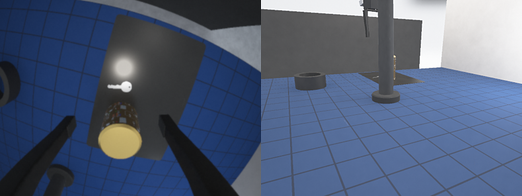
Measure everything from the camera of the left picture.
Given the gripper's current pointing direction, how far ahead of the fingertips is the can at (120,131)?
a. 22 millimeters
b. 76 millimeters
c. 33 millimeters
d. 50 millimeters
b.
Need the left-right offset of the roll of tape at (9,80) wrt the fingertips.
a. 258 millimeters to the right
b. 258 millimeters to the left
b.
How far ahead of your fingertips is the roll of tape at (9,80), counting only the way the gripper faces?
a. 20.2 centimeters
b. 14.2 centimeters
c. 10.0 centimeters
b.
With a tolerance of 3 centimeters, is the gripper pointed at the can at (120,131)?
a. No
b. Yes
a.
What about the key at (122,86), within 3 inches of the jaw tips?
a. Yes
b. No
b.
